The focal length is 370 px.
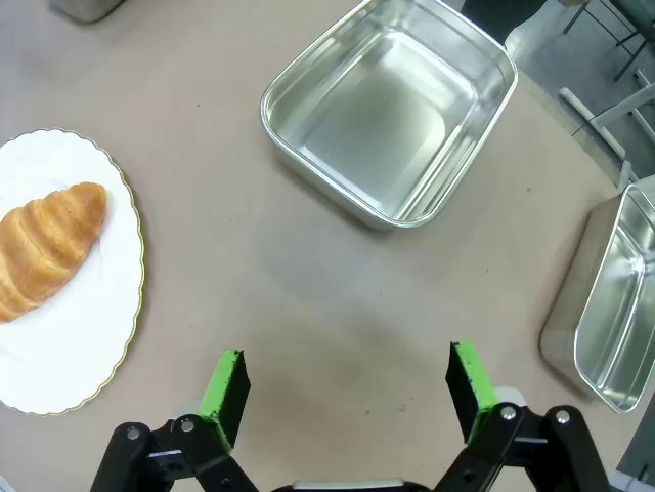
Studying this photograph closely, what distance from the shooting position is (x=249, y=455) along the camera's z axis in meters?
0.230

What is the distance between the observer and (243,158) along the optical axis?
25.6 cm

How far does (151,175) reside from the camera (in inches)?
9.69

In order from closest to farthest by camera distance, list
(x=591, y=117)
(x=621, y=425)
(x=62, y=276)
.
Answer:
1. (x=62, y=276)
2. (x=621, y=425)
3. (x=591, y=117)

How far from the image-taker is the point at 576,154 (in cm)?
30.1

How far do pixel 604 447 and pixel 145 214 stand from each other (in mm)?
476

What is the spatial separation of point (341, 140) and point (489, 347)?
7.69 inches

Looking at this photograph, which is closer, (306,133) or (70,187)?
(70,187)

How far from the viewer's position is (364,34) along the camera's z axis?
10.39 inches

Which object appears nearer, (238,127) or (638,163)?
(238,127)

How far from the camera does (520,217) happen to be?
280 millimetres

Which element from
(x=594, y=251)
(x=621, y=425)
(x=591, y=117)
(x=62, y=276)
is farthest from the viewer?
(x=591, y=117)

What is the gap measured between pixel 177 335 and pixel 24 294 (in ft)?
0.380

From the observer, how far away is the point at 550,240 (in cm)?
28.1

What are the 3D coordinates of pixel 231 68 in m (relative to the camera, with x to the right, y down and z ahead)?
(-0.077, -0.149, 0.264)

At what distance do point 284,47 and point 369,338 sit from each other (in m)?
0.239

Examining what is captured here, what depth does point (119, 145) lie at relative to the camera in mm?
245

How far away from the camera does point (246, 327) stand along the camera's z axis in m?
0.242

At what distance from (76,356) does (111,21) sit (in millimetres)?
297

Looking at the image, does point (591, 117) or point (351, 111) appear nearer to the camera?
point (351, 111)

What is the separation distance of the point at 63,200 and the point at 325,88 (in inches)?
8.22

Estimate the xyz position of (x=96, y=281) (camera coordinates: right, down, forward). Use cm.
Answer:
(-16.3, 1.9, 22.5)

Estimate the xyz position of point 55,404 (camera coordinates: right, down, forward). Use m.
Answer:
(-0.199, 0.110, 0.201)
